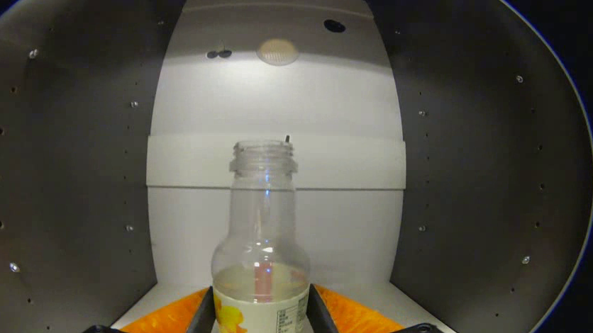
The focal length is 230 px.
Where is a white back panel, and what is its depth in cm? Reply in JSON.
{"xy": [277, 102], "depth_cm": 25.0}
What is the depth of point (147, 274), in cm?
23.7
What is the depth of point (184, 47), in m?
0.248
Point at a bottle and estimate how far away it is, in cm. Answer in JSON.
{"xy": [260, 286], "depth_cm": 10.1}
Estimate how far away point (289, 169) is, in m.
0.115
